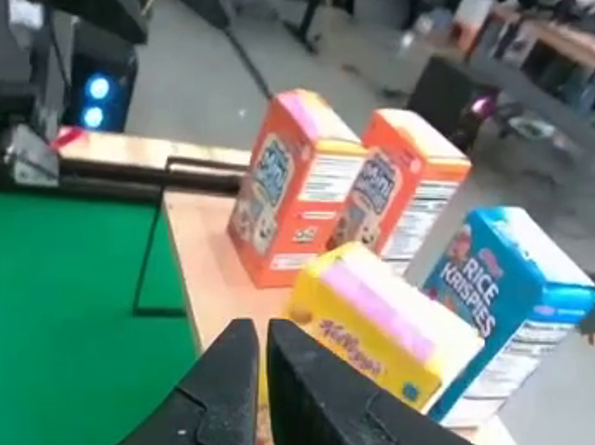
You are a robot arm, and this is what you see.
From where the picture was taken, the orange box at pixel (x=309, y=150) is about 0.351 m away.
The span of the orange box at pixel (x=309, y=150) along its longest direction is 0.136 m.
